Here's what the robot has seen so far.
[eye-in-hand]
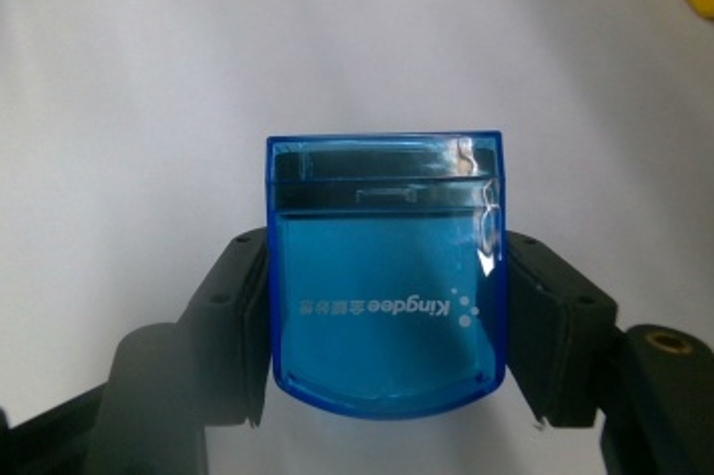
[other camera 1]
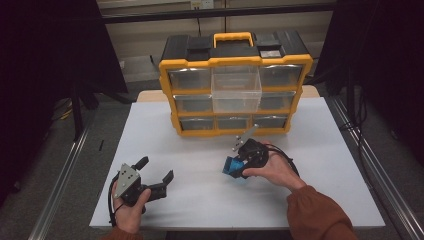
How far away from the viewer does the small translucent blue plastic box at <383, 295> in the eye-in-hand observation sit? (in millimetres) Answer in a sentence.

That's 81 millimeters.

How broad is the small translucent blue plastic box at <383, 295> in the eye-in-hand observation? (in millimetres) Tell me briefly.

Roughly 45 millimeters.

